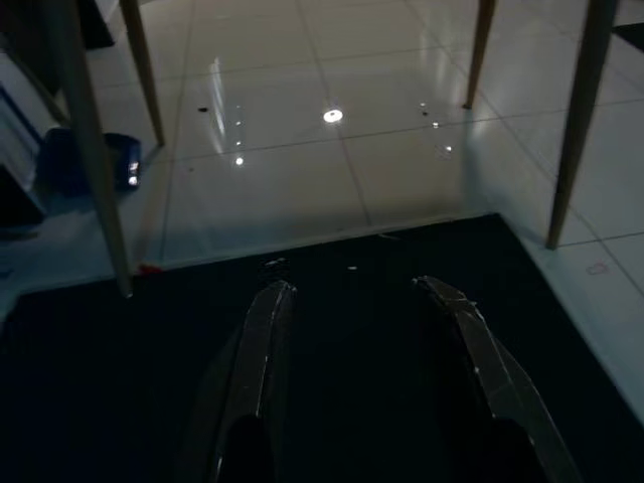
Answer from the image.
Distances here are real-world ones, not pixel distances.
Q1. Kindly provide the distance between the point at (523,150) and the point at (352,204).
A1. roughly 59.7 centimeters

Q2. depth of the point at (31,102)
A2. roughly 120.9 centimeters

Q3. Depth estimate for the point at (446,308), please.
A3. roughly 8.8 centimeters

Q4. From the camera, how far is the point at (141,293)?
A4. roughly 101.4 centimeters

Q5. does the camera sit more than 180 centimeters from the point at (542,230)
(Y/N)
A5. N

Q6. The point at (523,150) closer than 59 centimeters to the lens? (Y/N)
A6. N

